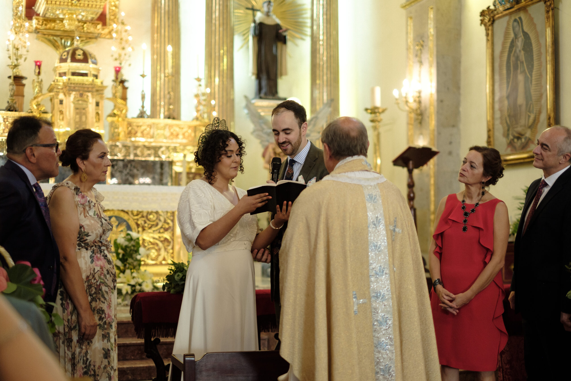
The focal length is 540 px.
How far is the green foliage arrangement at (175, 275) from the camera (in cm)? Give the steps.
Edges: (178, 262), (172, 293)
Real size parallel to the image plane ≈ 20.8 cm
Apparent size = √((178 − 172)² + (293 − 262)²) = 32 px
Depth = focal length × real size ÷ apparent size = 540 × 20.8 ÷ 32 = 351.0 cm
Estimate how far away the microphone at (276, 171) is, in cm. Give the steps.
Edges: (277, 157), (272, 180)
Real size parallel to the image plane ≈ 11.8 cm
Apparent size = √((277 − 272)² + (180 − 157)²) = 24 px
Depth = focal length × real size ÷ apparent size = 540 × 11.8 ÷ 24 = 265.5 cm
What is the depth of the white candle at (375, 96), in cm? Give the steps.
Edges: (376, 86), (376, 106)
Real size parallel to the image plane ≈ 31.0 cm
Apparent size = 106 − 86 = 20 px
Depth = focal length × real size ÷ apparent size = 540 × 31.0 ÷ 20 = 837.0 cm
